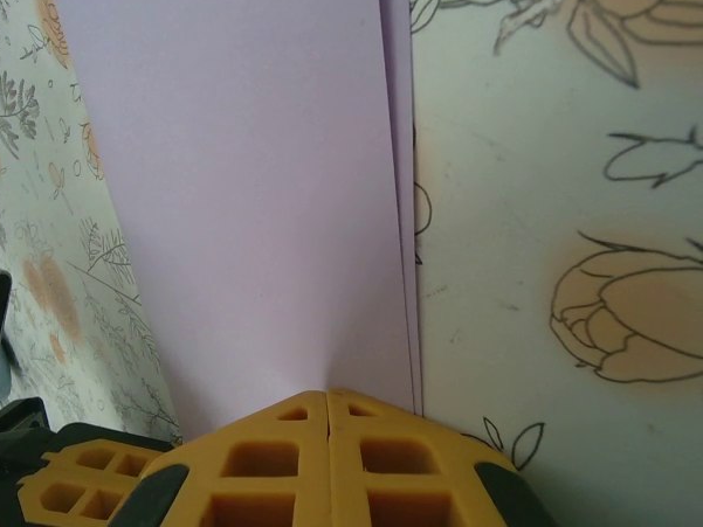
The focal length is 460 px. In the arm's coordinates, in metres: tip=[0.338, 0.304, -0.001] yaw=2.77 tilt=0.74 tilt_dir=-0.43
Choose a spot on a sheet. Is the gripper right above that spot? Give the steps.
Sheet: pixel (234, 175)
Where the gripper would land: (334, 411)
Gap right in the image ≈ -0.027 m
Gap up in the image ≈ 0.044 m
Image right, in the arm's axes = (cos(yaw), sin(yaw)) = (cos(2.77), sin(2.77)) = (-0.932, 0.363)
Image up, in the arm's axes = (-sin(yaw), cos(yaw)) = (-0.363, -0.932)
Move = gap right · image right + gap up · image up = -0.027 · (-0.932, 0.363) + 0.044 · (-0.363, -0.932) = (0.009, -0.051) m
Goal = tip + move = (0.338, 0.304) + (0.009, -0.051) = (0.347, 0.253) m
Distance to move = √(0.009² + (-0.051)²) = 0.052 m
Lined up (within 0.02 m)? 0.052 ≥ 0.02, so no
